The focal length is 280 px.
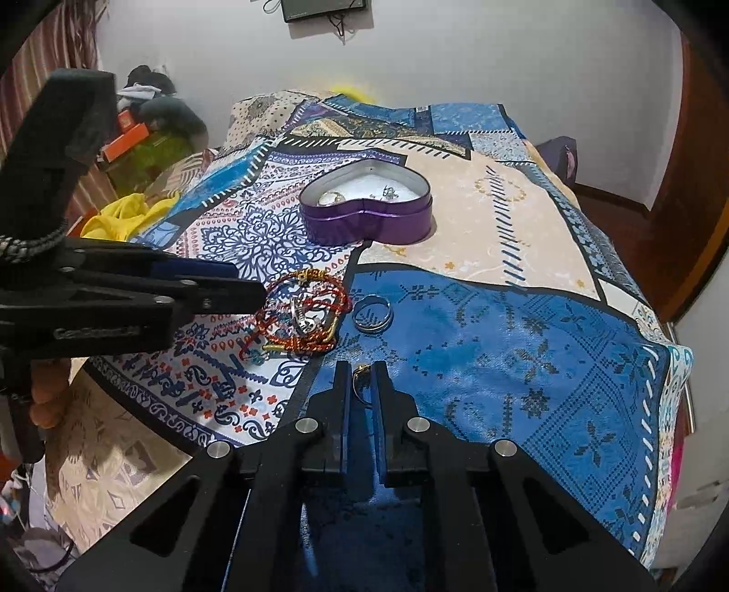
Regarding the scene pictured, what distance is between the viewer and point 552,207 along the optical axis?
8.33 inches

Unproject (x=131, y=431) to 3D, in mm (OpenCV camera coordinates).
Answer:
(-114, 67, 98)

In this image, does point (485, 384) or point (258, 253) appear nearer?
point (485, 384)

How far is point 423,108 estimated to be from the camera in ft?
2.190

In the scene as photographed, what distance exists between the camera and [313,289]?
176 millimetres

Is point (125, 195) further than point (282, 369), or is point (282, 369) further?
point (125, 195)

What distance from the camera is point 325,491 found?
0.092 metres

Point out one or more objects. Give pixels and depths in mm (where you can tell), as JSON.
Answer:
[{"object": "small gold ring", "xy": [361, 375]}, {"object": "patterned bedspread", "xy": [524, 355], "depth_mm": 109}, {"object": "purple heart-shaped tin", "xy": [369, 223], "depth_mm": 197}, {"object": "silver band ring", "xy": [372, 313]}]

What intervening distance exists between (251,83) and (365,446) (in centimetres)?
173.4

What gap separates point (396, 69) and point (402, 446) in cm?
151.2

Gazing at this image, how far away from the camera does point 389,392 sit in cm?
9.5

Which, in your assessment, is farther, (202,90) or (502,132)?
(202,90)

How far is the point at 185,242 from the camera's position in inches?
8.44

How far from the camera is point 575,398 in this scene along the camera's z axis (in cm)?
8.9

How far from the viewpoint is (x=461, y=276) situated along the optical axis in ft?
0.535

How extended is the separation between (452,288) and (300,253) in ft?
0.371

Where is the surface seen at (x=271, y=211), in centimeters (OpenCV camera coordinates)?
(-8.1, -8.7, 25.5)

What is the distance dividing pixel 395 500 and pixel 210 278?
0.441 ft
